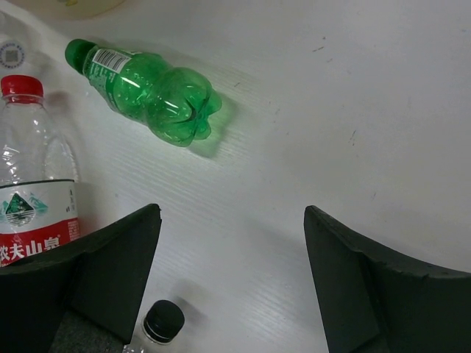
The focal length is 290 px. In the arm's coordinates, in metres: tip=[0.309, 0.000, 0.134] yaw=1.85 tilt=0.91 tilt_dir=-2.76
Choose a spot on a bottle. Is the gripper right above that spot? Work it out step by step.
Bottle: at (172, 99)
Spot straight below the gripper: (253, 200)
Offset right in the picture ≈ -0.054 m
Offset up in the picture ≈ 0.077 m
Picture right, in the arm's axes = (cos(yaw), sin(yaw)) = (cos(1.85), sin(1.85)) = (-0.276, 0.961)
Picture up, in the arm's axes = (-sin(yaw), cos(yaw)) = (-0.961, -0.276)
Move = offset right × picture right + offset up × picture up = -0.054 × (-0.276, 0.961) + 0.077 × (-0.961, -0.276) = (-0.059, -0.073) m
Goal = tip + move = (0.309, 0.000) + (-0.059, -0.073) = (0.250, -0.073) m
Length of the move = √((-0.059)² + (-0.073)²) = 0.094 m
Lined up (within 0.02 m)? 0.094 ≥ 0.02, so no
